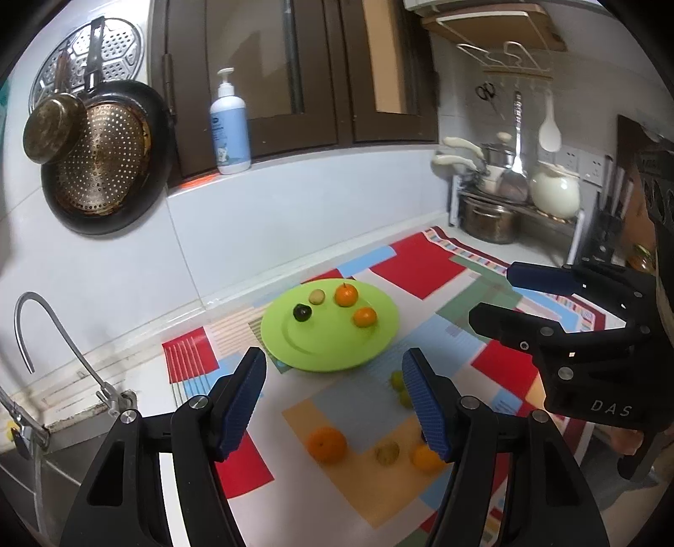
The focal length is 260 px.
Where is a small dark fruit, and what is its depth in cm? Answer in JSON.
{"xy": [300, 312], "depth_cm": 41.6}
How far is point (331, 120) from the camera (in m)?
0.475
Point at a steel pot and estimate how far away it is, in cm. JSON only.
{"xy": [492, 223], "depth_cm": 59.8}
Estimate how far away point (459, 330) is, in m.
0.378
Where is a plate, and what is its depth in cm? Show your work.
Location: (326, 342)
Opposite edges: (260, 325), (398, 325)
Apparent size = 398 − 260 = 138 px
Real size ≈ 21.6 cm
Depth = focal length × real size ÷ apparent size = 260 × 21.6 ÷ 138 = 40.7 cm
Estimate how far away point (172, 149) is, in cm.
27.9
